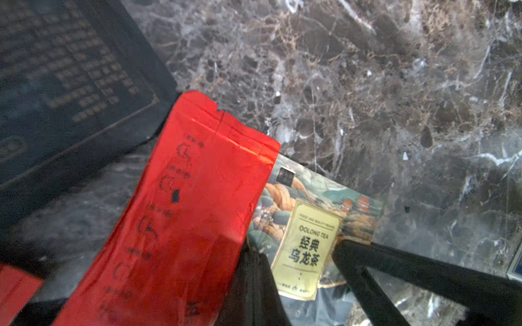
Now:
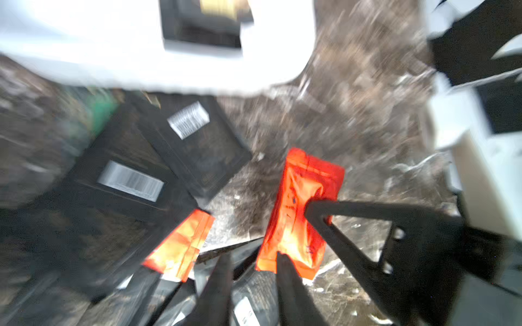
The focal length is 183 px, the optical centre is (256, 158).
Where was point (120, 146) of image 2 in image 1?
out of view
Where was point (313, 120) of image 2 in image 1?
[344, 44]
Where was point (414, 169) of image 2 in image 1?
[508, 160]
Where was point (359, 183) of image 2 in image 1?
[419, 182]
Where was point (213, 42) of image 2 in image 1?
out of view
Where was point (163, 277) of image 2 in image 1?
out of view
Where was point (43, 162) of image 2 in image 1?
out of view
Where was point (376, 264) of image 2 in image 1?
moved
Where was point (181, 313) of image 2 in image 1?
out of view
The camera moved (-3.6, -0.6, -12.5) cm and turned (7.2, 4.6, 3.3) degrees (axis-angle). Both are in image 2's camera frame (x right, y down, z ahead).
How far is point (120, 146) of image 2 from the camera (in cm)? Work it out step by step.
Same point in image 1: out of view, so can't triangulate
Depth ≈ 13.8 cm
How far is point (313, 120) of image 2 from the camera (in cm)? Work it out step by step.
Same point in image 1: (344, 44)
Lens distortion: small, but non-square pixels can throw off triangulation
Depth ≈ 25.3 cm
